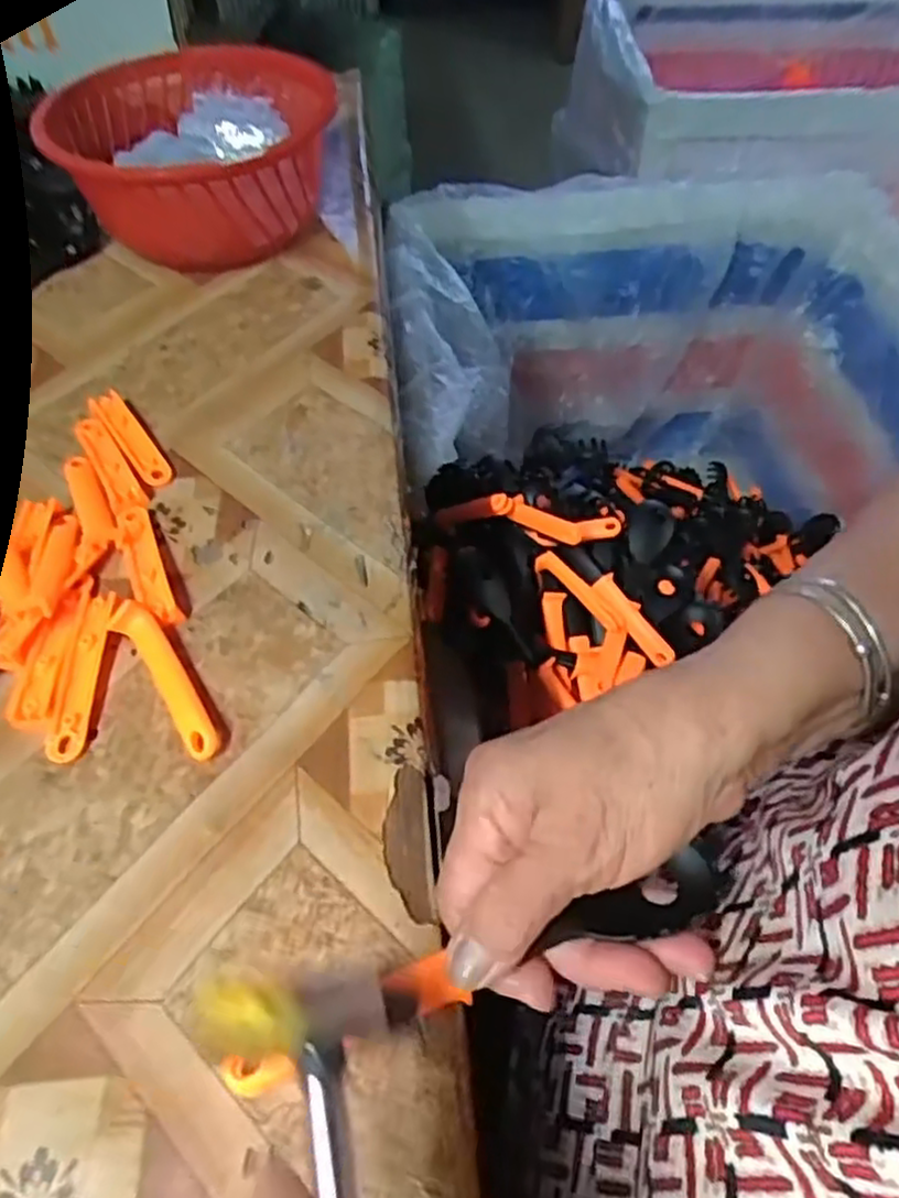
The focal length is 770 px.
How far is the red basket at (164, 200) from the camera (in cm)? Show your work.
Edges: (30, 120), (331, 120)
Physical size ≈ 19.9 cm
Size in the image = 331 − 30 = 301 px
Distance from the camera = focal length × physical size ÷ size in the image = 770 × 19.9 ÷ 301 = 50.9 cm
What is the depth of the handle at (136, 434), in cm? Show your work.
Edges: (99, 396), (168, 484)
Physical size ≈ 5.8 cm
Size in the image = √((168 − 99)² + (484 − 396)²) = 112 px
Distance from the camera = focal length × physical size ÷ size in the image = 770 × 5.8 ÷ 112 = 39.9 cm
